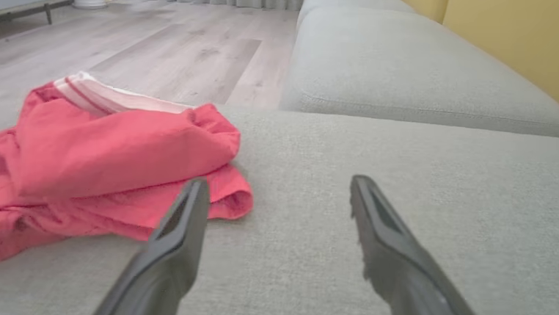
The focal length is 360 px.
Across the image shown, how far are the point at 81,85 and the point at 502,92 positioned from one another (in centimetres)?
71.4

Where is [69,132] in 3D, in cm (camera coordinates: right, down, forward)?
(-14.5, -1.7, 24.3)

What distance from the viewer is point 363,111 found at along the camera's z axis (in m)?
0.649

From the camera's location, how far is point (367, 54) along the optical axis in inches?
32.07

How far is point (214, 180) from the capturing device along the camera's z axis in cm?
29.3

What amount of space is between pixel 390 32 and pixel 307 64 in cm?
37.2

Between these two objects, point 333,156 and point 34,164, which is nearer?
point 34,164

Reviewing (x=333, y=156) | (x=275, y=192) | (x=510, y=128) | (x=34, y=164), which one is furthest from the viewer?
(x=510, y=128)

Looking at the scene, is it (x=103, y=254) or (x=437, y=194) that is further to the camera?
(x=437, y=194)

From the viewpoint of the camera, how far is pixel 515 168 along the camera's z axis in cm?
37.7

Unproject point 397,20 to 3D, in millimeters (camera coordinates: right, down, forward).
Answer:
(422, -490, 1271)

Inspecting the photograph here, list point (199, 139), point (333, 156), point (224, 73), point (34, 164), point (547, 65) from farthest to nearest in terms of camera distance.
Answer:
point (224, 73) > point (547, 65) > point (333, 156) > point (199, 139) > point (34, 164)

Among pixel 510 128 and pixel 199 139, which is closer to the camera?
pixel 199 139

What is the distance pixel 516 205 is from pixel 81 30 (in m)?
2.691

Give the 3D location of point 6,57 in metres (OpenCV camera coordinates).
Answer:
(-1.390, -0.510, 1.777)

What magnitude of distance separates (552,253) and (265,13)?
347.9cm

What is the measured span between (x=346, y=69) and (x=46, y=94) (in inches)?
21.97

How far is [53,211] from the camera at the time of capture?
249 millimetres

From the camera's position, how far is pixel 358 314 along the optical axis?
222 millimetres

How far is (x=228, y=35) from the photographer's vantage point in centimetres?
250.8

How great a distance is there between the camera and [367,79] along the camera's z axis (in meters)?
0.697

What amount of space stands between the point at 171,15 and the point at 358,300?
10.659 ft

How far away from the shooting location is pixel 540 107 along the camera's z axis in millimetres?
665
